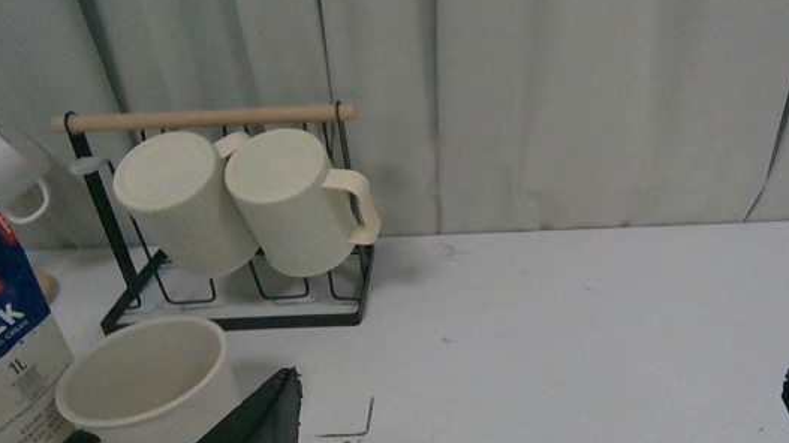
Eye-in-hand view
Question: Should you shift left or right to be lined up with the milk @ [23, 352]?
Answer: left

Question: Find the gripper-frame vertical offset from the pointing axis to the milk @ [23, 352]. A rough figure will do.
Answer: 0.15 m down

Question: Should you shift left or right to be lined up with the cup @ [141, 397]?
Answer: left

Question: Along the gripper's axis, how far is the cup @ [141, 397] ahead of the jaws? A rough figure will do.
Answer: 0.22 m

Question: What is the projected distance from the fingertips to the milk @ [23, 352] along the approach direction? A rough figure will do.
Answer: 0.17 m

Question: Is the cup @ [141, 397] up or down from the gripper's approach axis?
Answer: down

